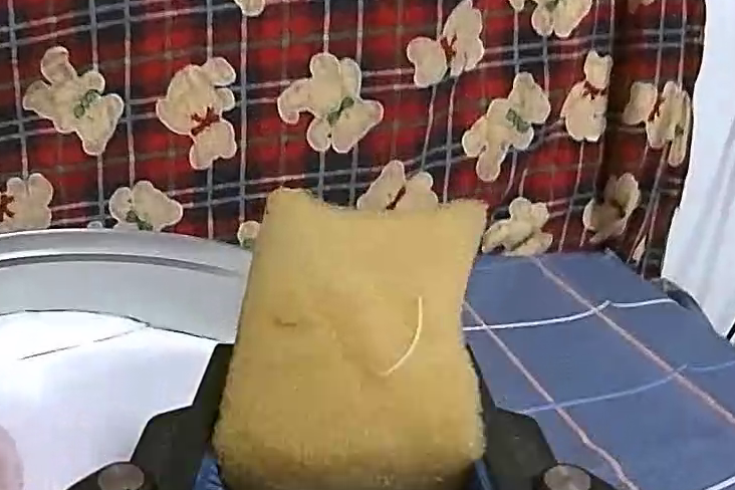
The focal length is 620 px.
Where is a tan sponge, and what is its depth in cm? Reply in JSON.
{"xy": [349, 420], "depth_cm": 8.3}
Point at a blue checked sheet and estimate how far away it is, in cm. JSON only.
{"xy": [634, 388], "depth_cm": 32.2}
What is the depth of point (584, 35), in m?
0.474
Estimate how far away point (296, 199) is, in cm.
11.8
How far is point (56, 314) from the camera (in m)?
0.327
